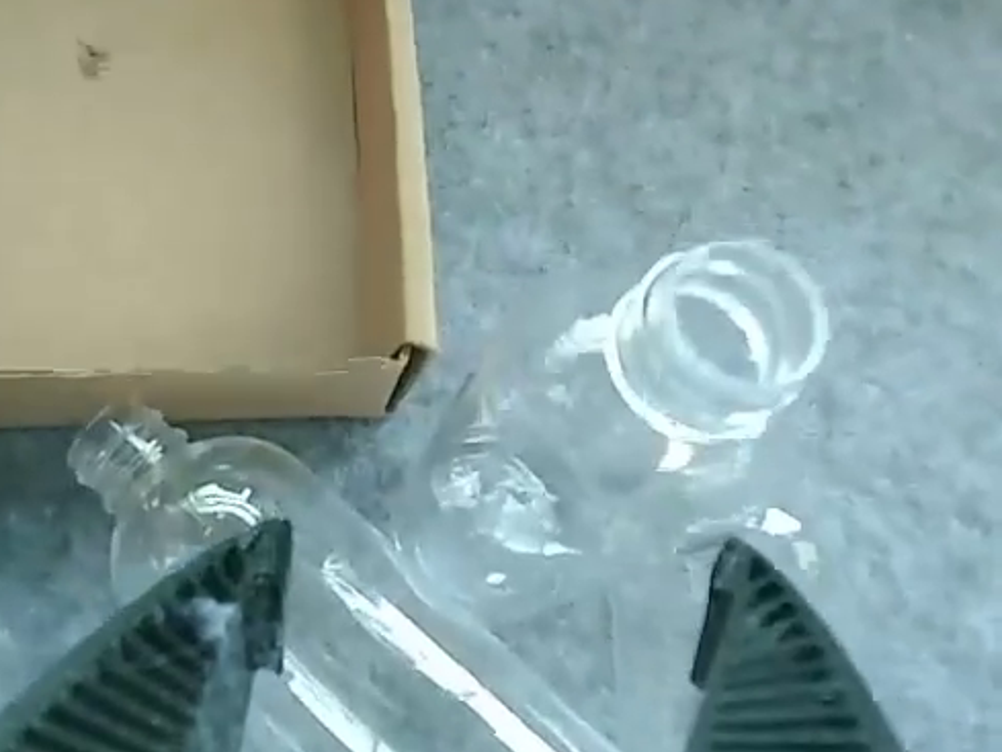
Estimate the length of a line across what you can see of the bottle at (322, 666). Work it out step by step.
Real size ≈ 4.3 cm
Edges: (253, 741), (404, 579)
Size in pixels = √((404 − 253)² + (741 − 579)²) = 221 px
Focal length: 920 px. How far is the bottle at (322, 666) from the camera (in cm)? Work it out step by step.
Distance from the camera = focal length × real size ÷ size in pixels = 920 × 4.3 ÷ 221 = 17.9 cm
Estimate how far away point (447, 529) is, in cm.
19.6
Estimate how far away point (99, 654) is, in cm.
9.6
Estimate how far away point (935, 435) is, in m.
0.216
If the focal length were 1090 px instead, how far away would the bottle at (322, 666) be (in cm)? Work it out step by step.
Distance from the camera = focal length × real size ÷ size in pixels = 1090 × 4.3 ÷ 221 = 21.2 cm
